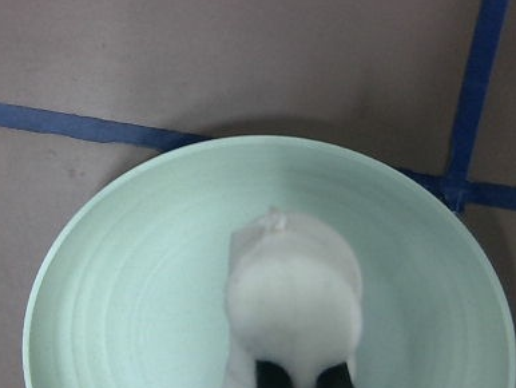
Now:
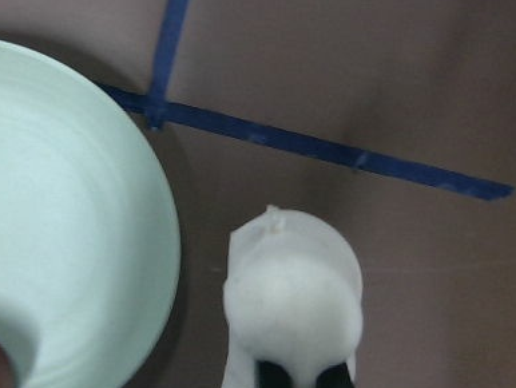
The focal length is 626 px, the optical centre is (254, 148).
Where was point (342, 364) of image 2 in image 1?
on the gripper
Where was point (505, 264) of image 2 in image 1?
out of view
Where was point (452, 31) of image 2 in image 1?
out of view
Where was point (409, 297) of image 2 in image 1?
out of view
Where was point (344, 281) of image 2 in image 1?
moved
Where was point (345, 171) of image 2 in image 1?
out of view
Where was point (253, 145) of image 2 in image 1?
out of view
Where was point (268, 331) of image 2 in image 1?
moved
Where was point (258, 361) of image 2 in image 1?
on the gripper
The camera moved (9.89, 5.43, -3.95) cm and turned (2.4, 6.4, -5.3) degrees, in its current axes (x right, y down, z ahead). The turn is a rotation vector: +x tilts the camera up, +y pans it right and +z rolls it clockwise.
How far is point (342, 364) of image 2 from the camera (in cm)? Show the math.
Match in image 1: it moves with the camera, so can't triangulate
Depth by eye ≈ 14.6 cm
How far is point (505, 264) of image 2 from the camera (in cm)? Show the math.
Match in image 1: out of view, so can't triangulate
Depth by eye ≈ 32.2 cm
